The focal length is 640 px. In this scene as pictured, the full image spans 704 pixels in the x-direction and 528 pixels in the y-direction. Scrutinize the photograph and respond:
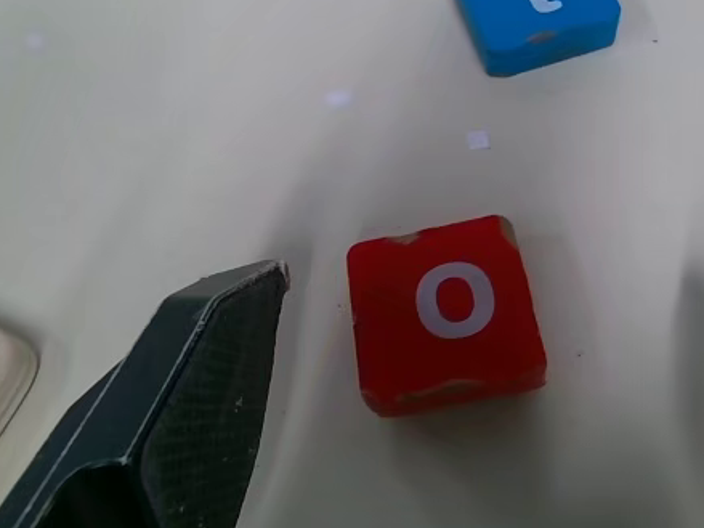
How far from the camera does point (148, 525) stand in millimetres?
62

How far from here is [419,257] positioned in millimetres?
102

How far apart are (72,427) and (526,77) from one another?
0.364 feet

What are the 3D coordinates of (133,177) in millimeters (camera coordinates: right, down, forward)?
(-47, -19, 142)

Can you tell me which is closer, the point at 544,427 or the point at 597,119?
the point at 544,427

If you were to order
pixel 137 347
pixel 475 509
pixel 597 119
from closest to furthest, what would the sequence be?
pixel 137 347, pixel 475 509, pixel 597 119

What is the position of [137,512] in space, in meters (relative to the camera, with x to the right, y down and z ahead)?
(-0.020, 0.023, 0.061)

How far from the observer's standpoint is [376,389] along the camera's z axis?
0.096 metres

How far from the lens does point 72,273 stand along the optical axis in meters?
0.133

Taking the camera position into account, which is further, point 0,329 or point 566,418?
point 0,329

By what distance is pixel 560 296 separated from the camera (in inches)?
4.32

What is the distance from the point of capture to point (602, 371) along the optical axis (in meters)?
0.103

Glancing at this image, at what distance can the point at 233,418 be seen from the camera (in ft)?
0.262

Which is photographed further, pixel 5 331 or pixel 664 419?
pixel 5 331

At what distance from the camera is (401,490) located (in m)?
0.100

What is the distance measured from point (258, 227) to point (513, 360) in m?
0.061

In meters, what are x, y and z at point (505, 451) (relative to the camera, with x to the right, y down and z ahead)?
(0.025, 0.030, 0.100)

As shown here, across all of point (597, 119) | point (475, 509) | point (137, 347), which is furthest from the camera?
point (597, 119)

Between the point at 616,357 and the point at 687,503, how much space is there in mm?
24

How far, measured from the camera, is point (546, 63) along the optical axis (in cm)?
13.3

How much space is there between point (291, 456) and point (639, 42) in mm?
111
